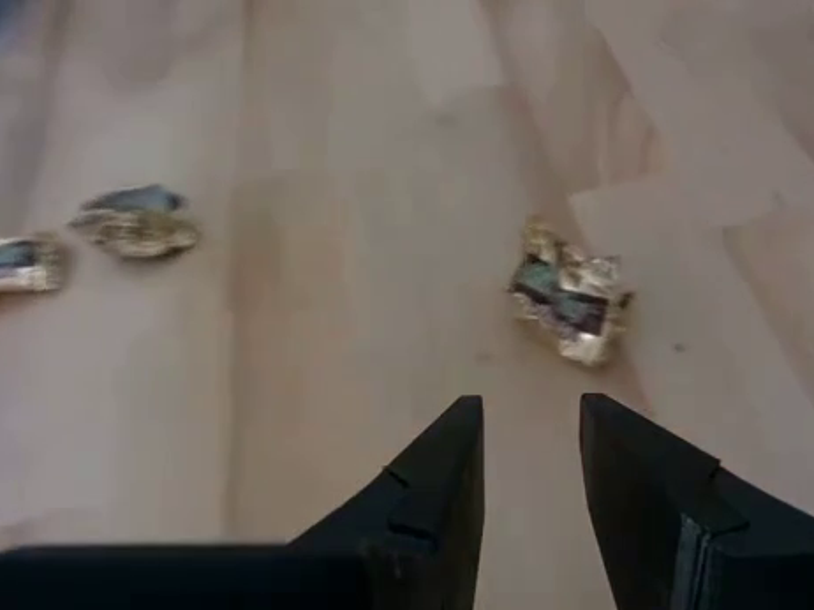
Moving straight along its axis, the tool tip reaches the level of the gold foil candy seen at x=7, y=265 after 14 centimetres.
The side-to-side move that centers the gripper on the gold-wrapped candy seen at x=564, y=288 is 2 centimetres to the right.
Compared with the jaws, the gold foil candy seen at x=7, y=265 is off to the left.
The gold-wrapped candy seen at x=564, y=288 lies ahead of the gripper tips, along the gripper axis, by 8 centimetres.
